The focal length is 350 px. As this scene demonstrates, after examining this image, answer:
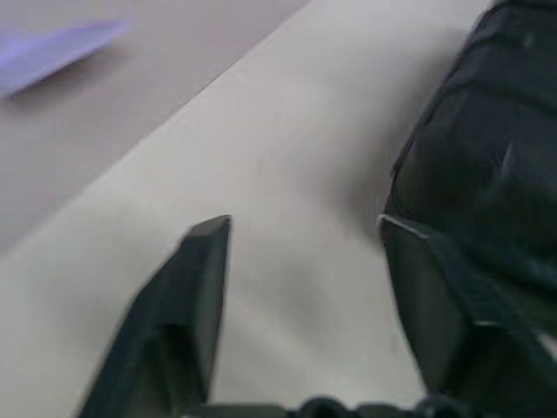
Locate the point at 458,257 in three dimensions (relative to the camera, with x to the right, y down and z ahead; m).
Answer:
(0.038, 0.010, 0.073)

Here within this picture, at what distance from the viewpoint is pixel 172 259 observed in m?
0.072

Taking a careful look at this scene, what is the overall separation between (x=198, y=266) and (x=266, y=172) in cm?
11.3

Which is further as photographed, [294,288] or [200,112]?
[200,112]

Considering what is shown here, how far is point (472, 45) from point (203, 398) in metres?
0.207

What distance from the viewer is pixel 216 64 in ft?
0.741

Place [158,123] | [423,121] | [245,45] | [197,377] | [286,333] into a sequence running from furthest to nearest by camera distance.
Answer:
[245,45] > [158,123] > [423,121] > [286,333] > [197,377]

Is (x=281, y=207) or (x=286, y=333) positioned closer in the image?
(x=286, y=333)

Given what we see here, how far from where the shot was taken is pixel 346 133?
0.198 metres

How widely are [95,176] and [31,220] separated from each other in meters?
0.036

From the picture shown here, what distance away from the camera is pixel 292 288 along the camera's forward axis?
14.1 cm

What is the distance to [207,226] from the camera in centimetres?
8.7

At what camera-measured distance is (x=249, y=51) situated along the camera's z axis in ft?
0.769

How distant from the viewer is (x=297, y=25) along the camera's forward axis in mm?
255

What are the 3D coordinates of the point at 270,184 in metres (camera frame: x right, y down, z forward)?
(-0.004, -0.013, 0.175)

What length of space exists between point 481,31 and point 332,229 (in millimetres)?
139

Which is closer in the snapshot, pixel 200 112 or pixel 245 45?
pixel 200 112

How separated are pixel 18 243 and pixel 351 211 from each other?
157 mm

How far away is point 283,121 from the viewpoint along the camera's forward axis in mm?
199

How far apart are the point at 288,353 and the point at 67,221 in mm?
122

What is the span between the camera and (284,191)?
174 mm

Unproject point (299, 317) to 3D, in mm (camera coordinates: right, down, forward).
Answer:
(8, 41, 133)

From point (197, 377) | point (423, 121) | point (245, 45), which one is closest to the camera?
point (197, 377)
